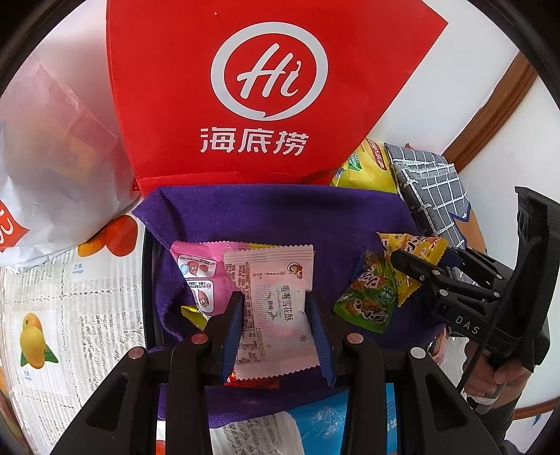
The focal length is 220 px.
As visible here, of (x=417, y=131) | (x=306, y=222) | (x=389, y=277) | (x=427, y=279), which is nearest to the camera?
(x=427, y=279)

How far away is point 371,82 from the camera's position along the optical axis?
125 millimetres

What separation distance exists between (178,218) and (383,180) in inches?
11.43

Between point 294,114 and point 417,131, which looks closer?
point 294,114

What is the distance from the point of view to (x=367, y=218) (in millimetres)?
274

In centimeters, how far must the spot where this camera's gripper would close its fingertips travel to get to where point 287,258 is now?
2.7

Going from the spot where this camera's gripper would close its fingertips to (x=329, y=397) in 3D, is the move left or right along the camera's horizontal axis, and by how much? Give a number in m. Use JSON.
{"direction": "right", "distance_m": 0.042}

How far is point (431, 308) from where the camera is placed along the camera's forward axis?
4.54 inches

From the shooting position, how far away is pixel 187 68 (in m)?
0.095

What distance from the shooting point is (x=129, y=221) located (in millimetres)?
198

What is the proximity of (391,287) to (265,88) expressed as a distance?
0.640ft

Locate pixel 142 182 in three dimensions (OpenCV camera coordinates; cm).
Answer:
(-12.9, -5.9, 17.4)

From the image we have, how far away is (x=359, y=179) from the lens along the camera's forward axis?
10.67 inches

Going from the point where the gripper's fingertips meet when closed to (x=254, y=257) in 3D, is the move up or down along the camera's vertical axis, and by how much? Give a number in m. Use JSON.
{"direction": "up", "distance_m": 0.026}

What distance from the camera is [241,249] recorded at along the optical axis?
148 millimetres

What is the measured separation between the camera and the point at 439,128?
33.9 cm

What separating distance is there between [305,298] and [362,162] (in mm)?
240

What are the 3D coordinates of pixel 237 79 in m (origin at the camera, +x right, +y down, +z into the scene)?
(-0.027, -0.112, 0.114)

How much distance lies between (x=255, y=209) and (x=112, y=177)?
16.0cm

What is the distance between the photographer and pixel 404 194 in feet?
0.946

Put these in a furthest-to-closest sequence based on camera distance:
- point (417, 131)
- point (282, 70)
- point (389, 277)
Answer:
point (417, 131) > point (389, 277) > point (282, 70)

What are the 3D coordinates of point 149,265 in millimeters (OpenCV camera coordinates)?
(-107, 19, 158)

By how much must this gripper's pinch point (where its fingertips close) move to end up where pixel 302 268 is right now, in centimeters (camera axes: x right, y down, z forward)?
(1.6, -1.9, 0.0)

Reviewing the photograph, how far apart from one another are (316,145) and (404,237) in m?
0.123

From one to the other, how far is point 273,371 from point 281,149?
0.180 meters

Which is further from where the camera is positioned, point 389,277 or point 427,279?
point 389,277

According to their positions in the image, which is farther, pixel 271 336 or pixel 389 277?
pixel 389 277
